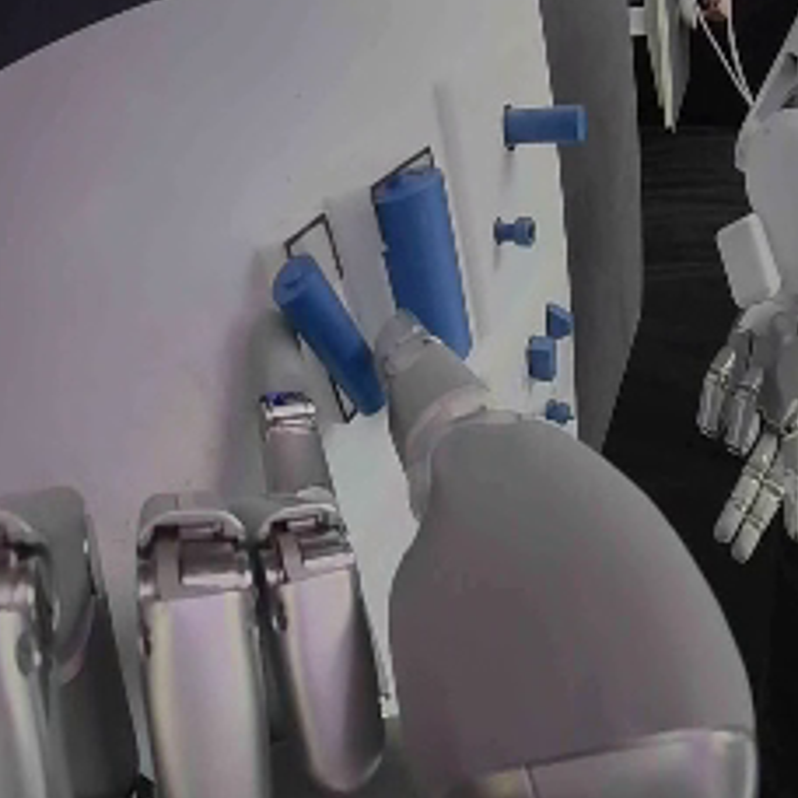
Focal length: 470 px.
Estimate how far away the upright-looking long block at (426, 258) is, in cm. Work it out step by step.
True span ≈ 2.5 cm
Edge pixels: (387, 265), (456, 253)
Span in the image = √((456 - 387)² + (265 - 253)²) = 70 px
Distance = focal length × true span / span in the image = 470 × 2.5 / 70 = 16.8 cm
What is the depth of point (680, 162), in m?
1.70
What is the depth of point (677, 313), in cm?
117.6
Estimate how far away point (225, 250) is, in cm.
12.8
